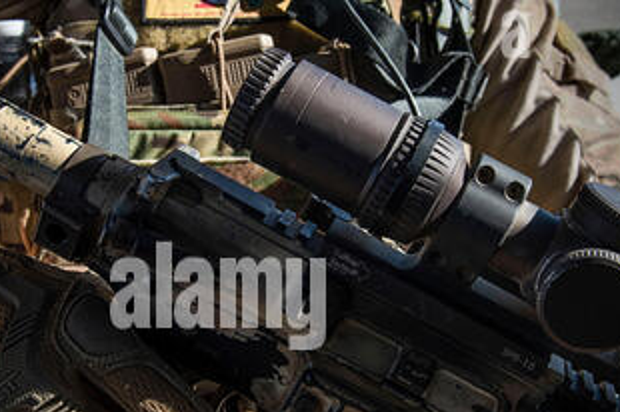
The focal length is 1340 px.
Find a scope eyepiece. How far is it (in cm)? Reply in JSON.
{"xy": [347, 147], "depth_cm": 50.6}
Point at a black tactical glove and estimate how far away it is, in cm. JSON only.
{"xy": [39, 389], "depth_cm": 57.6}
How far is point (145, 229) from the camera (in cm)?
55.3
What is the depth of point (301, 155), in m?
0.510
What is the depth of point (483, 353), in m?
0.534
